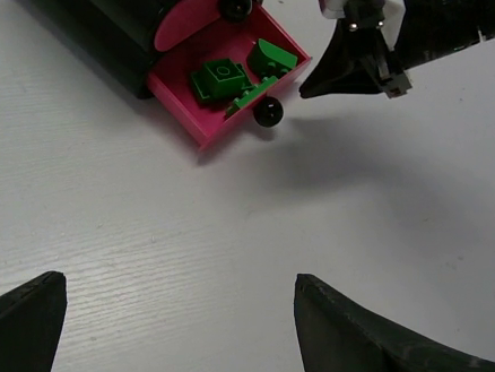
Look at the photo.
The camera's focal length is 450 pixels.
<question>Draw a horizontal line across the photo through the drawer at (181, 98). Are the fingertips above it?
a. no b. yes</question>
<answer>a.</answer>
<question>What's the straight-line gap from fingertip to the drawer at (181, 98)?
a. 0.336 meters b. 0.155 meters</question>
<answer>a.</answer>
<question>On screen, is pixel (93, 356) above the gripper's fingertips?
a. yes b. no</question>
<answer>b.</answer>
